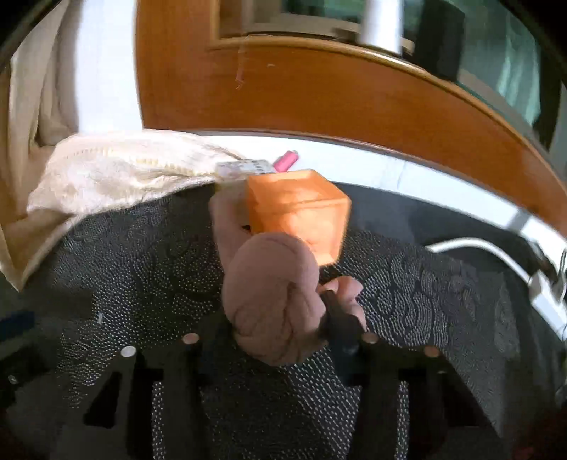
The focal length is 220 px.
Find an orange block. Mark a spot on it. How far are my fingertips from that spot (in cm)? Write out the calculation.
Where the fingertips would meet: pixel (280, 301), depth: about 12.9 cm
Orange block: pixel (302, 205), depth: about 12.3 cm
Ahead = object depth - fingertip depth = 12.3 - 12.9 = -0.6 cm
Right of the fingertips: about 1.2 cm
Down from the fingertips: about -5.7 cm
Distance = sqrt(ahead^2 + right^2 + down^2) = sqrt((-0.6)^2 + 1.2^2 + (-5.7)^2) = 5.9 cm
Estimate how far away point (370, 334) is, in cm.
7.7
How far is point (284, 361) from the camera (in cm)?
9.4
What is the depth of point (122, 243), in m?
0.168
